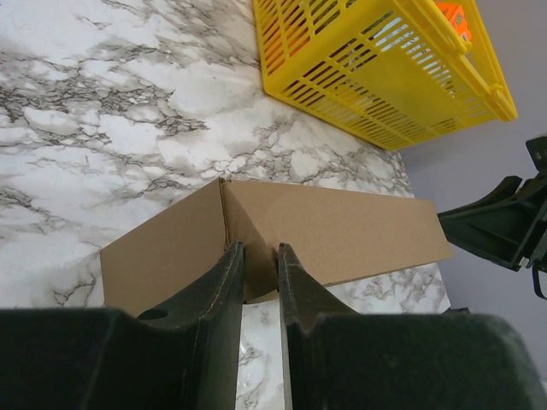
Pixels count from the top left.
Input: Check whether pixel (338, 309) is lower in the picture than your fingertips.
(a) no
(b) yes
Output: (b) yes
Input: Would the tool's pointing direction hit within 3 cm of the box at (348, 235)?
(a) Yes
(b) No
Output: (b) No
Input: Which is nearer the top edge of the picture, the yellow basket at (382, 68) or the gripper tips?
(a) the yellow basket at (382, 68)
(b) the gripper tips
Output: (a) the yellow basket at (382, 68)
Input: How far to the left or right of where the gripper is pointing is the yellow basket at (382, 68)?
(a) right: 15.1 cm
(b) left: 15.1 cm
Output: (a) right: 15.1 cm
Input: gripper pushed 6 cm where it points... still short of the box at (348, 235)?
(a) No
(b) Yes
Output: (a) No
